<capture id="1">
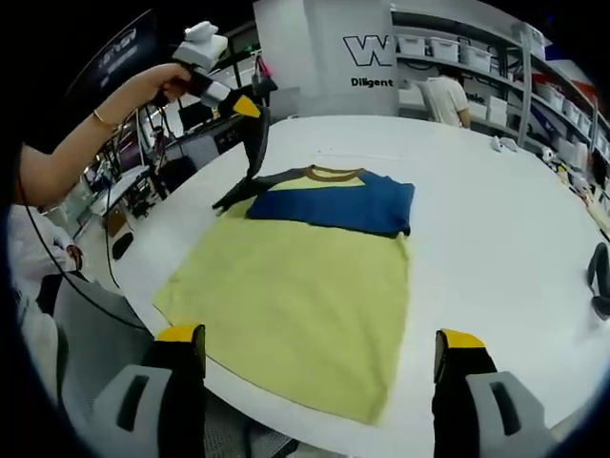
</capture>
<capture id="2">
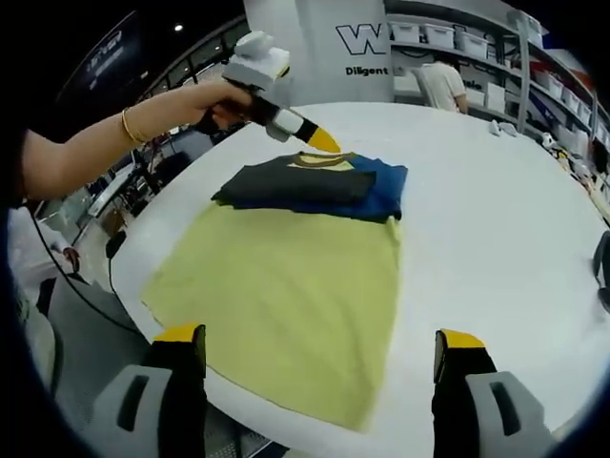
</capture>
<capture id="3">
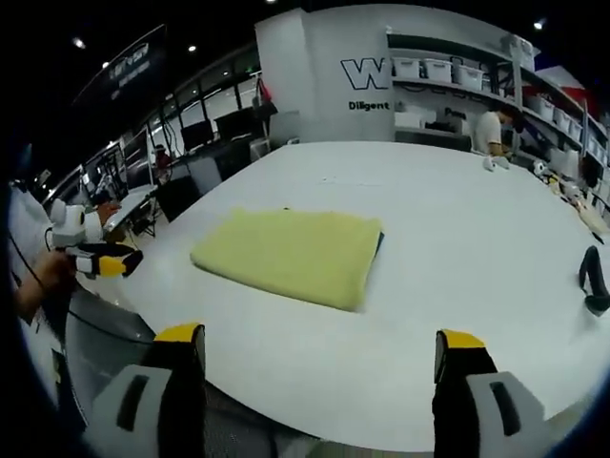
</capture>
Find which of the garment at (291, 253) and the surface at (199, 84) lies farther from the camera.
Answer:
The surface at (199, 84).
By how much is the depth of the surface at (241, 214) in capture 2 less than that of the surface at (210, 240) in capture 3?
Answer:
10.8 cm.
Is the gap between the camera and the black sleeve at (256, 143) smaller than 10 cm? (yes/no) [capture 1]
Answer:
No.
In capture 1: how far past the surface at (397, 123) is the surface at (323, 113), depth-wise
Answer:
Approximately 31.7 cm.
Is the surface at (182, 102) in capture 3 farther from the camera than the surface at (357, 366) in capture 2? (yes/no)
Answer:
Yes.
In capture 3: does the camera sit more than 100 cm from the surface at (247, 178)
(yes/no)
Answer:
No.
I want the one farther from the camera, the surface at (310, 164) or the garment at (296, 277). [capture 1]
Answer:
The surface at (310, 164).
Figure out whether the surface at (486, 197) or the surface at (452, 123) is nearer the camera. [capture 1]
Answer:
The surface at (486, 197).
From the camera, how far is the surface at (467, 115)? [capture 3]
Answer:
Approximately 168.6 cm.
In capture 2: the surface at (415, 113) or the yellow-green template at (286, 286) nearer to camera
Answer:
The yellow-green template at (286, 286).
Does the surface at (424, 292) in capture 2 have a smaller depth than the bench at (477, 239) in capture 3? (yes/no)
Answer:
Yes.
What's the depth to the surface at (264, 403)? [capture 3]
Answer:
Approximately 16.8 cm.
